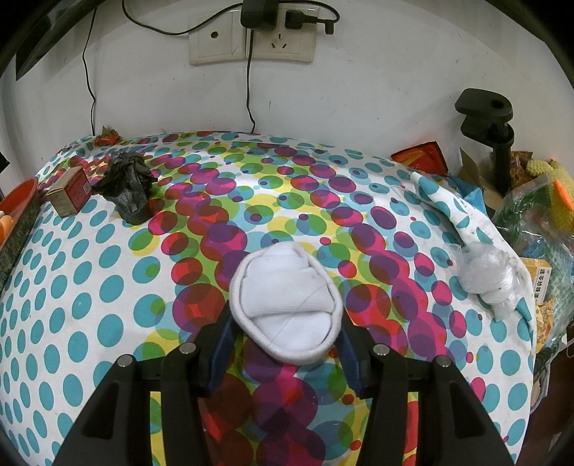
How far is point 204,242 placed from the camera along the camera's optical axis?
16.1cm

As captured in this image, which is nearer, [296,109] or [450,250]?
[450,250]

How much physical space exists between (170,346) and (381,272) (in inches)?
5.90

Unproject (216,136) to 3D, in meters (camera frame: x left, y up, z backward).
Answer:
(0.097, 0.163, -0.283)

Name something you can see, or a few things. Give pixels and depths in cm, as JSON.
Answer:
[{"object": "rolled white sock", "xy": [285, 299], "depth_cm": 9.0}, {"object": "dotted tabletop", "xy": [108, 287], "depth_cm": 12.8}]

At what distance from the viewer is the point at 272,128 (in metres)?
0.284

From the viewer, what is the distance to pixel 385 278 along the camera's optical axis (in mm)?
147

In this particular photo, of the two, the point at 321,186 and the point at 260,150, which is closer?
the point at 321,186

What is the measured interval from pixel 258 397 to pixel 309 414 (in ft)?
0.093

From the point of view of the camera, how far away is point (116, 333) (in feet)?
0.351

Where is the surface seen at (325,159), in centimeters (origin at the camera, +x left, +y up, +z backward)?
(-5.2, 10.9, -25.3)

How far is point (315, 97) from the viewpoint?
238mm

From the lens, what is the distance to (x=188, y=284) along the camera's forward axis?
137 mm

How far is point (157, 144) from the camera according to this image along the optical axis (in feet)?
0.914

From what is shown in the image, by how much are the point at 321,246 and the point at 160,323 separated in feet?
0.411

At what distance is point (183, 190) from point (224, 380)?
7.02 inches

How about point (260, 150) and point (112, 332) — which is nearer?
point (112, 332)

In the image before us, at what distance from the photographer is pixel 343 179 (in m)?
0.227
